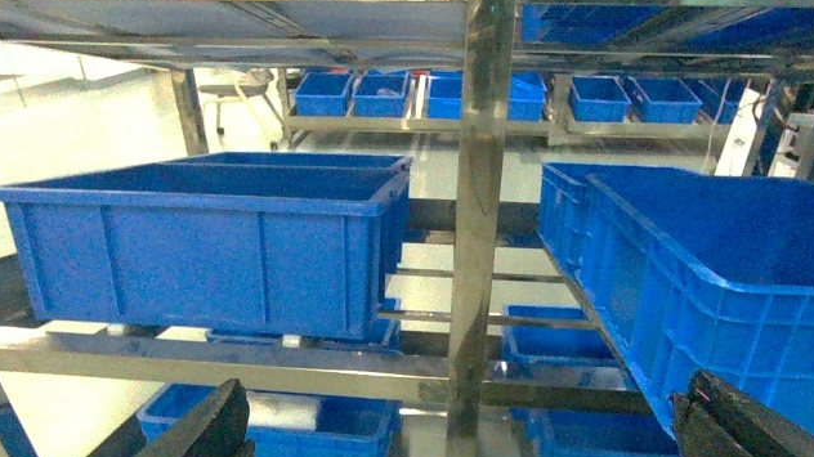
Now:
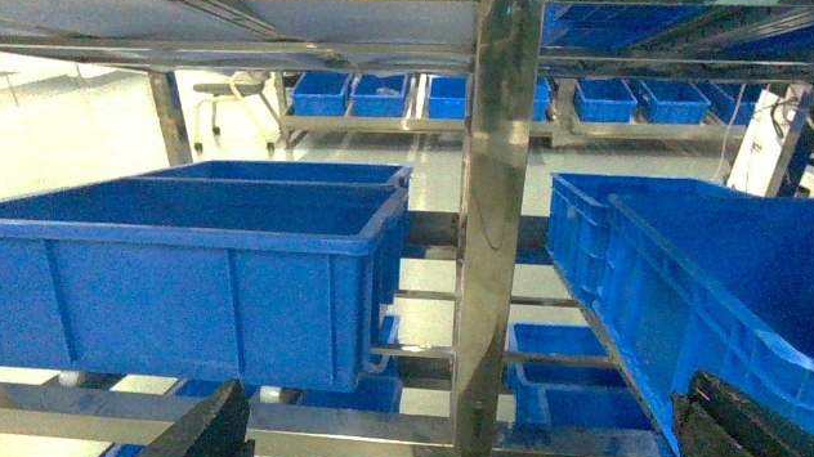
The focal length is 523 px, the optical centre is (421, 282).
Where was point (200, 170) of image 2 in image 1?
[218, 158]
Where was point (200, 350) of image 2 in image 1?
[231, 303]
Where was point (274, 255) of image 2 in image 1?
[297, 217]
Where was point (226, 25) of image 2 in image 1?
[258, 23]
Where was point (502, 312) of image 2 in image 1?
[489, 257]
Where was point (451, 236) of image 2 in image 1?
[449, 221]
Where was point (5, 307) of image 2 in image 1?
[63, 266]
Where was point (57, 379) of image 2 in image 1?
[106, 330]
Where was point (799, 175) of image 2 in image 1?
[767, 164]
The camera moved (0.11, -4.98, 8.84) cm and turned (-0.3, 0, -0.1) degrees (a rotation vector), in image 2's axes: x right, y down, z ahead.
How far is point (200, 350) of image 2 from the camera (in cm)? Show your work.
Match in image 1: (231, 303)
Lens distortion: small
With the camera's turn undone = (231, 303) rotated by (0.3, 0, 0.1) degrees = (231, 300)
Disparity in y = 300 - 350 = -50 px
Pixels from centre = 300 - 282 = 18 px
Depth = (focal length × move down - pixels from centre × move ahead) / disparity = (523 × (-4.98) - 18 × 8.84) / (-50) = (-2604.54 - 159.12) / (-50) = -2763.66 / (-50) = 55.3 cm
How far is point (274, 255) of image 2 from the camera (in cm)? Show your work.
Match in image 1: (297, 217)
Lens distortion: small
With the camera's turn undone = (297, 217) rotated by (0.3, 0, 0.1) degrees = (297, 214)
Disparity in y = 214 - 255 = -41 px
Pixels from centre = 214 - 282 = -68 px
Depth = (focal length × move down - pixels from centre × move ahead) / disparity = (523 × (-4.98) - (-68) × 8.84) / (-41) = (-2604.54 - (-601.12)) / (-41) = -2003.42 / (-41) = 48.9 cm
